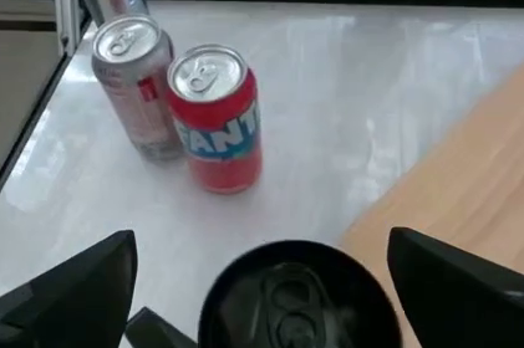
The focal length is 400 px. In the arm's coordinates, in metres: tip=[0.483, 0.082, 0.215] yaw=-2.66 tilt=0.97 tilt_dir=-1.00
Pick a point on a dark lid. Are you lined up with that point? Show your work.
Dark lid: pixel (299, 325)
Spot straight below the gripper: (263, 271)
Error right in the picture ≈ 0.009 m
Error up in the picture ≈ -0.016 m
Picture right, in the arm's axes = (cos(yaw), sin(yaw)) = (cos(-2.66), sin(-2.66)) = (-0.886, -0.463)
Picture up, in the arm's axes = (-sin(yaw), cos(yaw)) = (0.463, -0.886)
Move = error right × picture right + error up × picture up = 0.009 × (-0.886, -0.463) + (-0.016) × (0.463, -0.886) = (-0.015, 0.010) m
New position = tip + move = (0.483, 0.082) + (-0.015, 0.010) = (0.468, 0.092) m
Distance to move = √((-0.015)² + 0.010²) = 0.018 m
Lined up (within 0.02 m)? 0.018 < 0.02, so yes
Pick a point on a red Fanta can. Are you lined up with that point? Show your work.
Red Fanta can: pixel (219, 117)
Spot straight below the gripper: (263, 271)
Error right in the picture ≈ -0.026 m
Error up in the picture ≈ 0.141 m
Picture right, in the arm's axes = (cos(yaw), sin(yaw)) = (cos(-2.66), sin(-2.66)) = (-0.886, -0.463)
Picture up, in the arm's axes = (-sin(yaw), cos(yaw)) = (0.463, -0.886)
Move = error right × picture right + error up × picture up = -0.026 × (-0.886, -0.463) + 0.141 × (0.463, -0.886) = (0.088, -0.113) m
New position = tip + move = (0.483, 0.082) + (0.088, -0.113) = (0.571, -0.031) m
Distance to move = √(0.088² + (-0.113)²) = 0.143 m
Lined up (within 0.02 m)? 0.143 ≥ 0.02, so no
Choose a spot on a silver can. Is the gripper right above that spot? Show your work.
Silver can: pixel (135, 87)
Spot straight below the gripper: (263, 271)
Error right in the picture ≈ -0.090 m
Error up in the picture ≈ 0.184 m
Picture right, in the arm's axes = (cos(yaw), sin(yaw)) = (cos(-2.66), sin(-2.66)) = (-0.886, -0.463)
Picture up, in the arm's axes = (-sin(yaw), cos(yaw)) = (0.463, -0.886)
Move = error right × picture right + error up × picture up = -0.090 × (-0.886, -0.463) + 0.184 × (0.463, -0.886) = (0.165, -0.121) m
New position = tip + move = (0.483, 0.082) + (0.165, -0.121) = (0.648, -0.039) m
Distance to move = √(0.165² + (-0.121)²) = 0.205 m
Lined up (within 0.02 m)? 0.205 ≥ 0.02, so no
